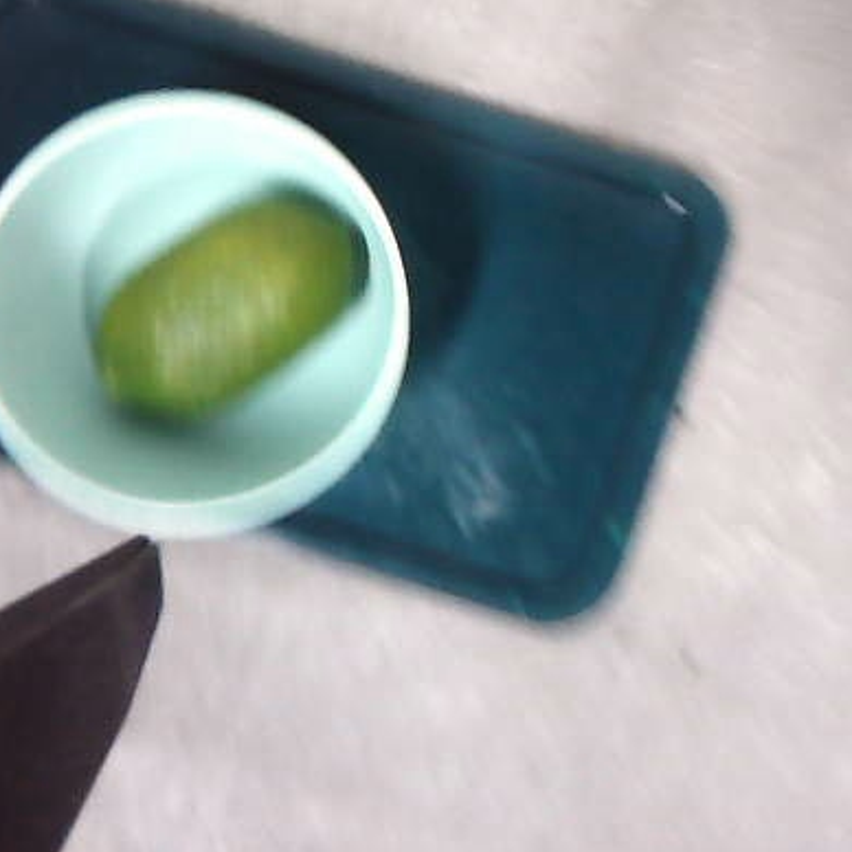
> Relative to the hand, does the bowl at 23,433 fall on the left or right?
left
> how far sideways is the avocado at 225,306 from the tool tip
left: 3.4 inches
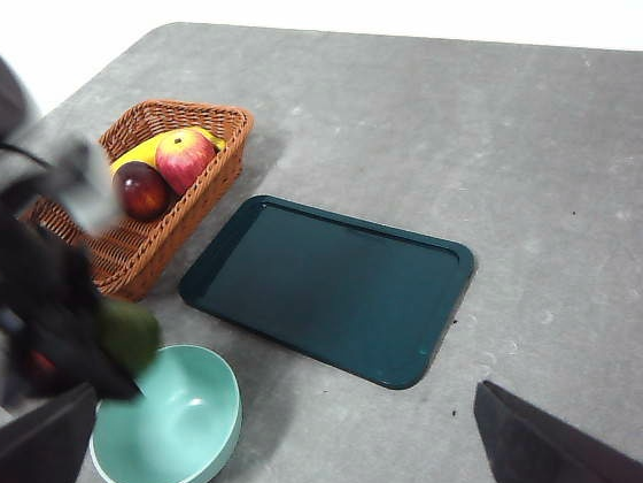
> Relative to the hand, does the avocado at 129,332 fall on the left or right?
left
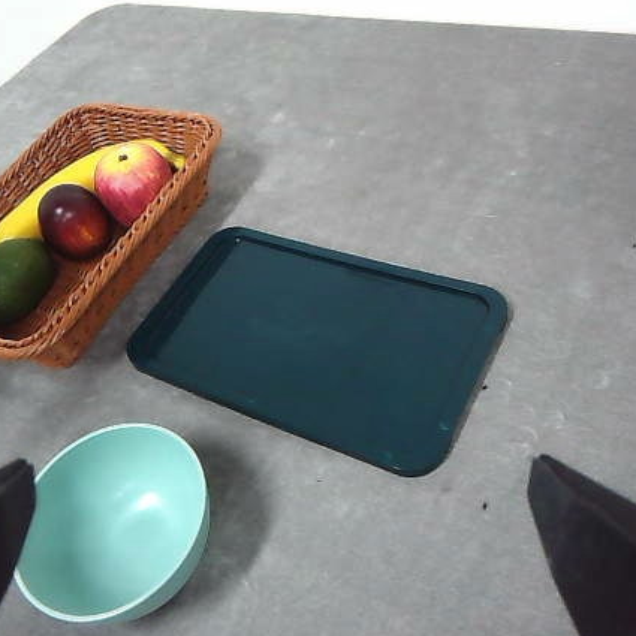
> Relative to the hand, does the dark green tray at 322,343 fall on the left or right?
right
